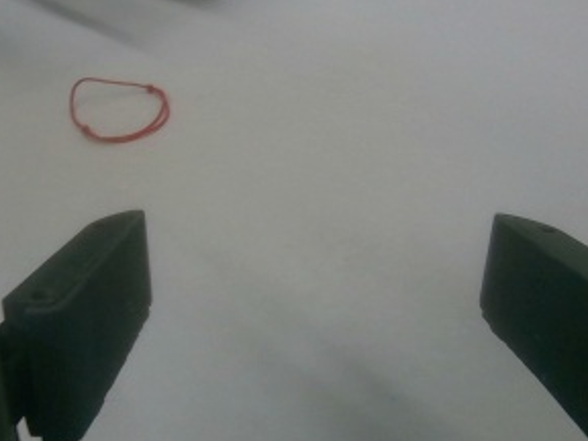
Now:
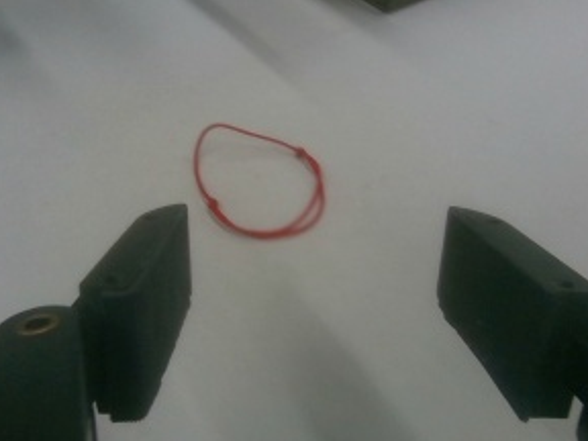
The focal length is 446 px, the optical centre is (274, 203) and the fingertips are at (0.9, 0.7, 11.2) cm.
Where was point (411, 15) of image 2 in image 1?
out of view
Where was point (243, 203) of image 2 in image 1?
[109, 124]
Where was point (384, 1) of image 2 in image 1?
out of view
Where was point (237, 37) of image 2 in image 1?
[98, 30]
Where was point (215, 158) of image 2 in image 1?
[87, 106]
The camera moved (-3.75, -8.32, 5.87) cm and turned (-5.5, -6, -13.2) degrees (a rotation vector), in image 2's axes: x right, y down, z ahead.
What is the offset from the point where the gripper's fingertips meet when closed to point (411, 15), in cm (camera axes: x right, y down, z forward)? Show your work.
Match in image 1: out of view, so can't triangulate
Estimated depth ~ 28.1 cm
Right of the camera ~ 8.7 cm
Down from the camera ~ -12.0 cm
Offset = (right, down, depth) - fingertips = (8.7, -12.0, 28.1) - (0.9, 0.7, 11.2) = (7.8, -12.7, 16.9) cm
Between the fingers? no
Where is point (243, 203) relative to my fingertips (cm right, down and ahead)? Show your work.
Match in image 1: (109, 124)
Lens distortion: small
With the camera's turn undone = (109, 124) rotated by (5.5, 6, 13.2) degrees = (183, 52)
Parallax in y = 52 - 203 = -151 px
Pixels from centre = 52 - 203 = -151 px
Depth = (focal length * move down - pixels from centre * move ahead) / parallax = (446 * (-8.32) - (-151) * 5.87) / (-151) = (-3710.72 - (-886.37)) / (-151) = -2824.35 / (-151) = 18.7 cm
Right of the camera = (x - centre x) * depth / focal length = (243 - 274) * 18.7 / 446 = -1.3 cm
Down from the camera = (y - centre y) * depth / focal length = (203 - 203) * 18.7 / 446 = 0.0 cm
Offset = (right, down, depth) - fingertips = (-1.3, 0.0, 18.7) - (0.9, 0.7, 11.2) = (-2.2, -0.7, 7.5) cm
Between the fingers? no
